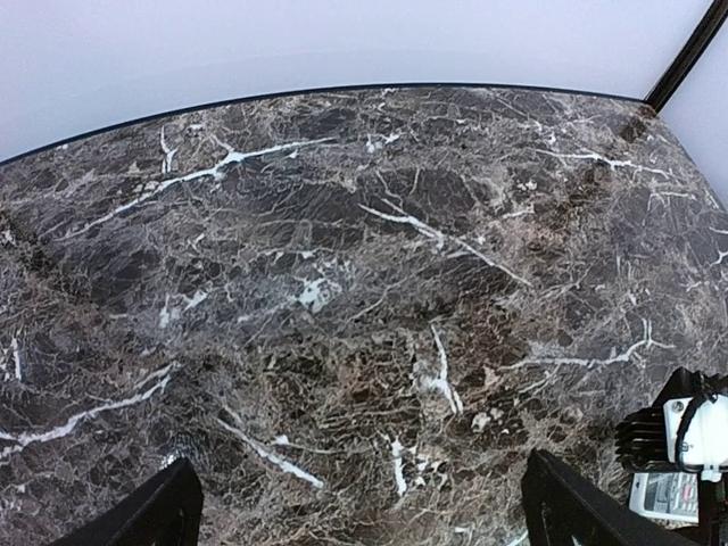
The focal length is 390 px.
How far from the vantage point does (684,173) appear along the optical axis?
18.44 inches

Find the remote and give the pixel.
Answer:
(671,497)

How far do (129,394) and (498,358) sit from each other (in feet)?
0.934

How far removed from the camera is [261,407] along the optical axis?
0.255 metres

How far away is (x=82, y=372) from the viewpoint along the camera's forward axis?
0.245 meters

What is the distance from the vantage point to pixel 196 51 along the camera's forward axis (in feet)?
1.137

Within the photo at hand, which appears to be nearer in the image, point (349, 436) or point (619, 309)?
point (349, 436)

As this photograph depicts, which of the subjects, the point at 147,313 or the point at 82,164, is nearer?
the point at 147,313

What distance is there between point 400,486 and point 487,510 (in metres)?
0.069

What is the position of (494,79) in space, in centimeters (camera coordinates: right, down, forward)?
(20.2, -28.3, 49.3)

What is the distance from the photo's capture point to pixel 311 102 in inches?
15.81

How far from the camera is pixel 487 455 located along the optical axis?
0.837 ft

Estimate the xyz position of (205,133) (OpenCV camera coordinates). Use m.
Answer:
(-0.155, -0.146, 0.367)

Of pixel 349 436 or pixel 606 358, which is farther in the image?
pixel 606 358

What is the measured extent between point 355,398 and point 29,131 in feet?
1.564

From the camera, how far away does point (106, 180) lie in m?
0.328

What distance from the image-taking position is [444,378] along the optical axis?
0.919ft

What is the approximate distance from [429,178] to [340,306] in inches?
6.38
